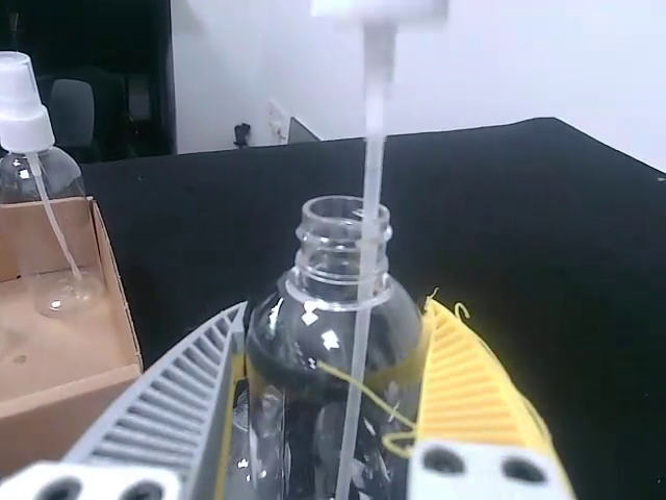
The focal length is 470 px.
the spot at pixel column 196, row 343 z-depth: 0.107 meters
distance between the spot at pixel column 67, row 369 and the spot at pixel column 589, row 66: 0.770 meters
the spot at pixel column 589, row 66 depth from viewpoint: 0.702 meters
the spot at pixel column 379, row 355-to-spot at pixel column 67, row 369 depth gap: 0.153 meters
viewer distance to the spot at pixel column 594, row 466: 0.255 meters
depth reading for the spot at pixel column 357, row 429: 0.109 meters
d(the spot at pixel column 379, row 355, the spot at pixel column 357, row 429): 0.019 meters
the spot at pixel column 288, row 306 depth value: 0.109 meters
